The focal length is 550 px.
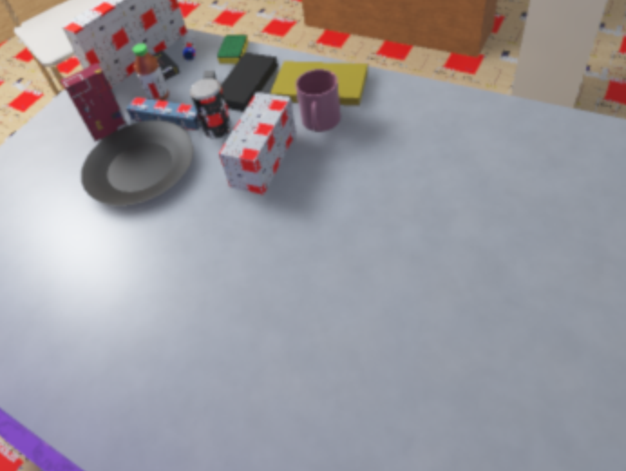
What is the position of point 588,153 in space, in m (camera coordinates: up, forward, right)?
(0.157, 1.066, 0.511)

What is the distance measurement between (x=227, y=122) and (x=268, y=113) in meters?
0.139

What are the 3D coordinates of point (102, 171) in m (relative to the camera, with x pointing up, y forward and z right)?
(0.141, 1.166, -0.461)

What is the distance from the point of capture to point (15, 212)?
1.130 metres

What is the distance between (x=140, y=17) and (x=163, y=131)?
346mm

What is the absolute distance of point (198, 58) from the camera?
138.7 centimetres

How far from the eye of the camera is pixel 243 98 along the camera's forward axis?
48.17 inches

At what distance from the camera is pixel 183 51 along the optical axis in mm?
1366

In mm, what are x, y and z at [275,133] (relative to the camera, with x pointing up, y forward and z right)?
(203, 1073, -74)

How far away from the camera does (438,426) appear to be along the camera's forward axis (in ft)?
2.652

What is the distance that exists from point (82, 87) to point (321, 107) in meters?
0.515

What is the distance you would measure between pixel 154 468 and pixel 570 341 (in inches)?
24.73

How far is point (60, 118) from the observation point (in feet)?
4.277

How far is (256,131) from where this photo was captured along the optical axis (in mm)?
1054

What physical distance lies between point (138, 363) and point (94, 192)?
399mm

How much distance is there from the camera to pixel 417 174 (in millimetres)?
1078

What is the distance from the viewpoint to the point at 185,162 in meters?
1.140
